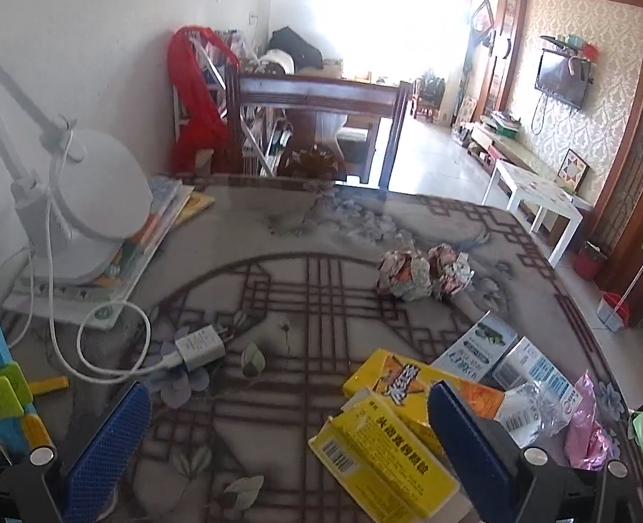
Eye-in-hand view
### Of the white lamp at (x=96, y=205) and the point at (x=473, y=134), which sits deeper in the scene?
Of the pair the white lamp at (x=96, y=205) and the point at (x=473, y=134), the one farther out is the point at (x=473, y=134).

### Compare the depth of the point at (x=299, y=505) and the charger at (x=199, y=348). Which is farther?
Comparing the charger at (x=199, y=348) and the point at (x=299, y=505), the more distant object is the charger at (x=199, y=348).

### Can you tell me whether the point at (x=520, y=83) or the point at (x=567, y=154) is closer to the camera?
Looking at the point at (x=520, y=83) and the point at (x=567, y=154), what sits nearer the lens is the point at (x=567, y=154).

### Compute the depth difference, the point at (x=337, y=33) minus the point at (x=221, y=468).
The range offset of the point at (x=337, y=33) beyond the point at (x=221, y=468) is 273 cm.

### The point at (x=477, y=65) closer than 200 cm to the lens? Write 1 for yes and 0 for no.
0

